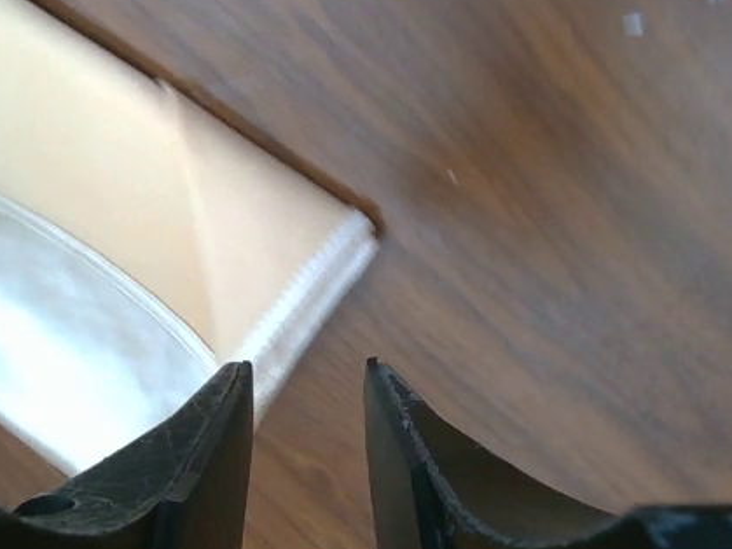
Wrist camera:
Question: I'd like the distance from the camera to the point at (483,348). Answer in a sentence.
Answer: Along the camera's viewing axis, the point at (483,348) is 22.7 centimetres out.

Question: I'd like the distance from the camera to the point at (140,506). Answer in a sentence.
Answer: Along the camera's viewing axis, the point at (140,506) is 7.0 centimetres out.

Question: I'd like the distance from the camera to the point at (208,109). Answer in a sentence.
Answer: Along the camera's viewing axis, the point at (208,109) is 22.0 centimetres out.

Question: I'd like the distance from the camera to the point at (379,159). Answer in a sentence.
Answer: Along the camera's viewing axis, the point at (379,159) is 21.3 centimetres out.

